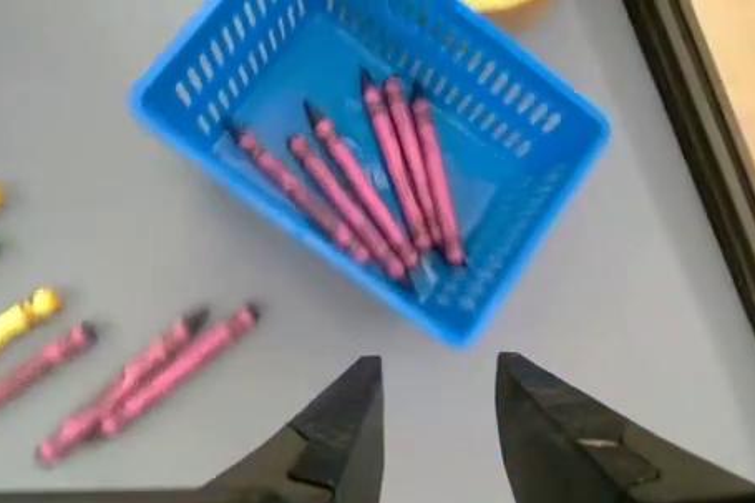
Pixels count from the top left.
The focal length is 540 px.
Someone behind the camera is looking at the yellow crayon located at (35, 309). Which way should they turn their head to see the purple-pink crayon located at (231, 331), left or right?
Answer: right
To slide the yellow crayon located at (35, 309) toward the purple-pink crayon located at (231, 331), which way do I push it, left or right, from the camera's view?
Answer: right
